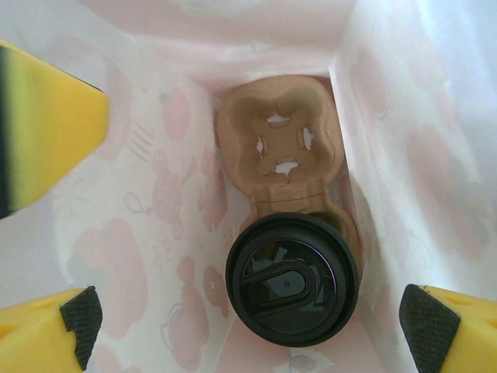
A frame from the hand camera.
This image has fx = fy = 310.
Compared with the cardboard carrier at pixel x=279, y=132, does the takeout coffee at pixel x=293, y=278 have more room between it and the photo's top edge?
[A] no
[B] yes
Answer: B
Would the takeout coffee at pixel x=293, y=278 need a longer hook than the cardboard carrier at pixel x=279, y=132 to pull it in to the camera?
[A] yes
[B] no
Answer: B
